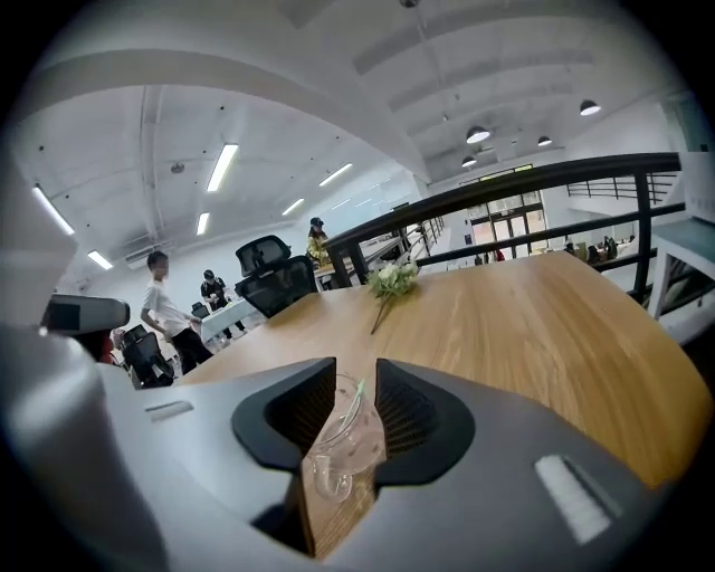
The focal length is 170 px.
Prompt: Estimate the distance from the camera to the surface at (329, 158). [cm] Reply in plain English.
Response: 445cm.

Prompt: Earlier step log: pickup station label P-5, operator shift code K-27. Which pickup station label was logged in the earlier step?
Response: The pickup station label logged was P-5.

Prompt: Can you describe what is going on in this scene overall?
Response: A gripper is over a wooden table in a bright, open indoor space with white walls and a high ceiling. A clear cup is visible between its jaws and a small bunch of flowers lies further back on the table. Several people are in the background, near desks and chairs.

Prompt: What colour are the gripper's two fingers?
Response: The gripper's two fingers are black.

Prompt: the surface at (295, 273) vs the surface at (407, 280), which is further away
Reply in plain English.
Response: Farther: the surface at (295, 273)

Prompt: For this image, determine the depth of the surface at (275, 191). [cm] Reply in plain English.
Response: 512cm.

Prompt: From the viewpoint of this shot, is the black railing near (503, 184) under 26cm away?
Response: No.

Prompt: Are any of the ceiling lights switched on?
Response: Yes, several are on.

